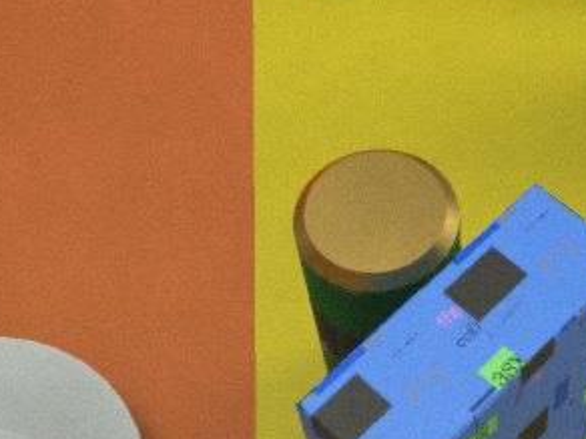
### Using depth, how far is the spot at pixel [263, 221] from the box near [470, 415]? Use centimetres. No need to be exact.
The straight-line distance between the spot at pixel [263, 221] and the box near [470, 415] is 25 cm.

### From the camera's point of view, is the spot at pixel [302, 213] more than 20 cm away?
yes

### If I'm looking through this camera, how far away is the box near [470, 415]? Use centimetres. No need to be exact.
The range from the camera to the box near [470, 415] is 32 cm.

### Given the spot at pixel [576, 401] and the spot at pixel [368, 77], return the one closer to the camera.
The nearer to the camera, of the spot at pixel [576, 401] and the spot at pixel [368, 77], is the spot at pixel [576, 401].

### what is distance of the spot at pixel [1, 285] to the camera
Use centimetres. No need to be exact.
The distance from the camera to the spot at pixel [1, 285] is 57 cm.

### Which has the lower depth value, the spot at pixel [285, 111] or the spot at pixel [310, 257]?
Out of the spot at pixel [285, 111] and the spot at pixel [310, 257], closest to the camera is the spot at pixel [310, 257].

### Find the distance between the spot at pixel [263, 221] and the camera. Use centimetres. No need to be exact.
The camera's distance to the spot at pixel [263, 221] comes out to 57 cm.

